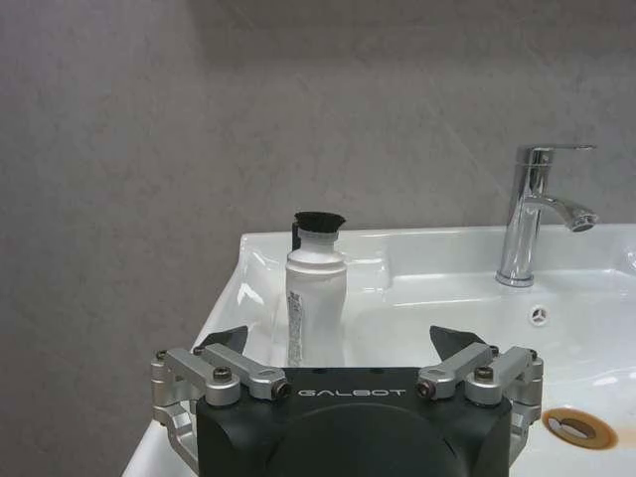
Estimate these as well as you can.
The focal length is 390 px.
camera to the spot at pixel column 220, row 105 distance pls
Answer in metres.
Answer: approximately 0.567 metres
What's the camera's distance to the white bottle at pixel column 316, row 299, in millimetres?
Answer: approximately 251 millimetres
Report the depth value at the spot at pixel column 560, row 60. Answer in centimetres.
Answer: approximately 56.8 centimetres
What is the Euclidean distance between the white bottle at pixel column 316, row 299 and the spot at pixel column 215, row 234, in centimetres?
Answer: approximately 39.6 centimetres
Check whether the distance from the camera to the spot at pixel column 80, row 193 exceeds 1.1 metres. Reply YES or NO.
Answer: NO
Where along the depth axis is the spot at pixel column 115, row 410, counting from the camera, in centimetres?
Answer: approximately 67.9 centimetres
